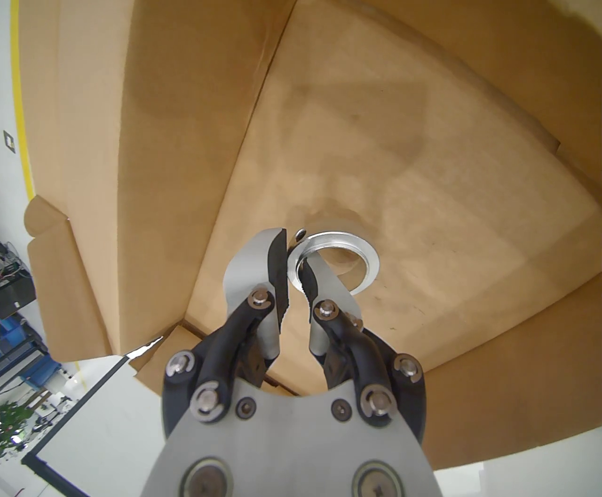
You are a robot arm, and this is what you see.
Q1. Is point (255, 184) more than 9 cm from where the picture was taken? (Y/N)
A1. Y

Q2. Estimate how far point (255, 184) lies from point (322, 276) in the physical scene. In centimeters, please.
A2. About 7.7 cm

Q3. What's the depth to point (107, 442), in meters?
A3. About 0.458 m

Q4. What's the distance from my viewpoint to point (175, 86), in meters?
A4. About 0.084 m

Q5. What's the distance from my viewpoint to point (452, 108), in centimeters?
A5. About 9.3 cm

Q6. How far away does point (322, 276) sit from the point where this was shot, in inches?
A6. About 4.1 in

